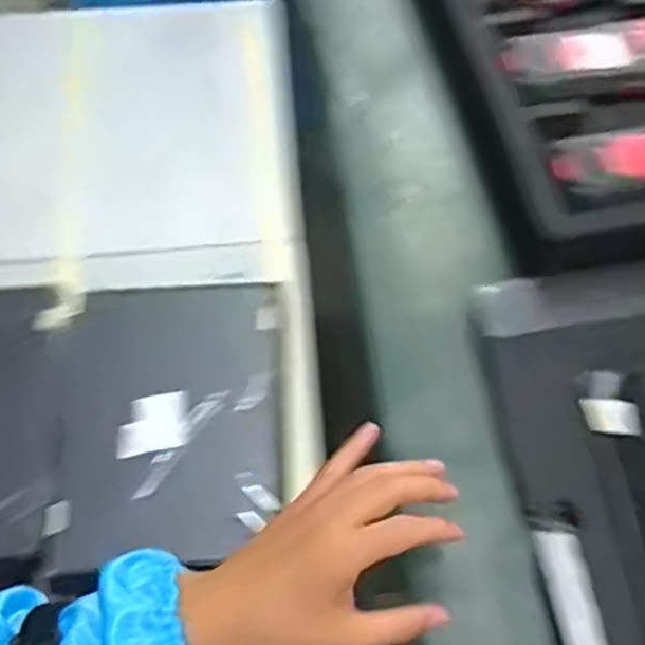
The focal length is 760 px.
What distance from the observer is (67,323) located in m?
0.69

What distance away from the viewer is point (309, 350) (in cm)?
70.4

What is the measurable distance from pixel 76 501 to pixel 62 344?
0.494 feet

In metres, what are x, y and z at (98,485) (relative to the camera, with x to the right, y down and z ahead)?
(-0.171, 0.129, 0.585)

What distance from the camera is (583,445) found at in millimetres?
493

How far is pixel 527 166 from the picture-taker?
1.977ft

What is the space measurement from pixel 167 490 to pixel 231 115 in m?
0.57

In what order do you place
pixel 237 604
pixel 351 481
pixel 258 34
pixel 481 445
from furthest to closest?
pixel 258 34 → pixel 481 445 → pixel 351 481 → pixel 237 604

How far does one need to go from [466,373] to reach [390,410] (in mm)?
66

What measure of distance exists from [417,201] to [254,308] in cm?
16.8

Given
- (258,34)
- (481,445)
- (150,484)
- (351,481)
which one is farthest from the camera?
(258,34)

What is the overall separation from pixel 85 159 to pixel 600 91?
0.65m

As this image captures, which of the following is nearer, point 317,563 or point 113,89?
point 317,563

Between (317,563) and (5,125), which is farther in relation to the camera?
(5,125)

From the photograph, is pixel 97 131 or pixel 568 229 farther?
pixel 97 131

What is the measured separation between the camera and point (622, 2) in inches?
27.68

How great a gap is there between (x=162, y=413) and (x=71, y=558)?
132mm

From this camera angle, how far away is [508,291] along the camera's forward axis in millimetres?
583

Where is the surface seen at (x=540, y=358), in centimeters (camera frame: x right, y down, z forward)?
(15.8, 2.8, 54.2)

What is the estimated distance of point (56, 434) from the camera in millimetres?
613

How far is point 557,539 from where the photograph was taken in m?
0.46

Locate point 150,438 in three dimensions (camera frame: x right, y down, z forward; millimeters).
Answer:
(-135, 95, 606)

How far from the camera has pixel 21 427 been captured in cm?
62.2
